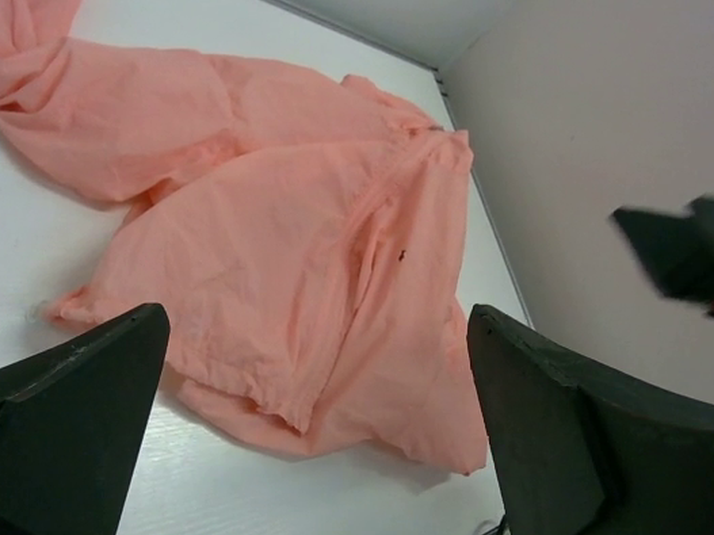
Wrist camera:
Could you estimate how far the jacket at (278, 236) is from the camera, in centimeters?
Estimated at 48.5 cm.
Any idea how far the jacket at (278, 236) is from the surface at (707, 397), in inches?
approx 24.5 in
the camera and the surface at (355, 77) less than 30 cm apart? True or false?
false
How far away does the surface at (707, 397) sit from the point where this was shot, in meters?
Maybe 0.720 m.
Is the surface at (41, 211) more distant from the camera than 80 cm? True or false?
false
